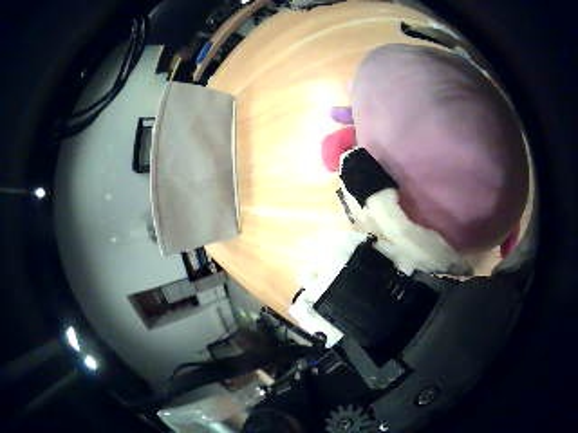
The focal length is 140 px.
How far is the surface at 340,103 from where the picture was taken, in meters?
~0.113m
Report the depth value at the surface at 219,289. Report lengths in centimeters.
~269.7cm
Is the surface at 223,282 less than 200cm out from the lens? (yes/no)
No
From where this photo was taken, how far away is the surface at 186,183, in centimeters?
~19.5cm
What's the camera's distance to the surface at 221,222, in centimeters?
~24.9cm
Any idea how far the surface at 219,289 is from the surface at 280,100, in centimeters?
~355.9cm
